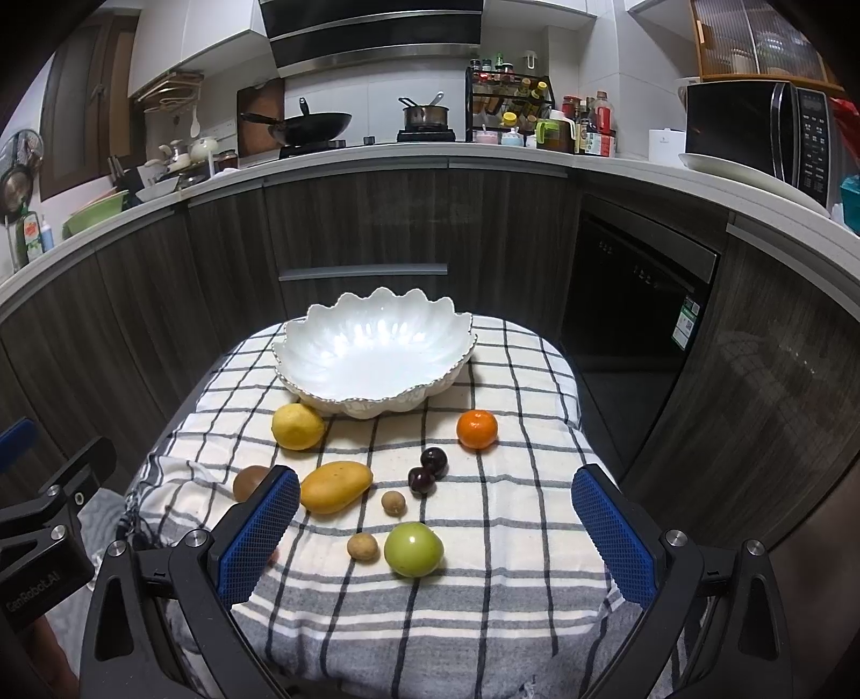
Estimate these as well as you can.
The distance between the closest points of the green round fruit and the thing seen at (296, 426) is 16 cm.
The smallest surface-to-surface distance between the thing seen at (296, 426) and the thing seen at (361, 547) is 13 cm.
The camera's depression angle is 32°.
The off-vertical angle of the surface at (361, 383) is 90°.
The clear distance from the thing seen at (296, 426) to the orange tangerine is 15 cm.
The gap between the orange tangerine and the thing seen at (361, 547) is 15 cm.
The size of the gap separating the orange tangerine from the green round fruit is 13 cm.
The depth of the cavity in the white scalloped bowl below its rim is 6 cm.
